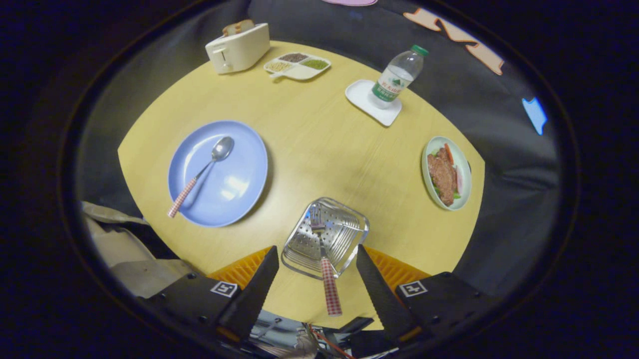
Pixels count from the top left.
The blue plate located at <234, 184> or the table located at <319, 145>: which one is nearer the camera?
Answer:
blue plate
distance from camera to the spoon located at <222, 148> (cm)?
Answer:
26
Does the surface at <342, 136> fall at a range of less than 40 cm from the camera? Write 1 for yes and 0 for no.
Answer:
1
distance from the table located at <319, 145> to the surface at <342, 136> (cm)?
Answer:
5
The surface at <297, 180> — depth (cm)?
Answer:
28
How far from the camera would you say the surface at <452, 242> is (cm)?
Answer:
30
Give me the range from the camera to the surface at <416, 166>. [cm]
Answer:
32
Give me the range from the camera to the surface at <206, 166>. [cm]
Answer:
24
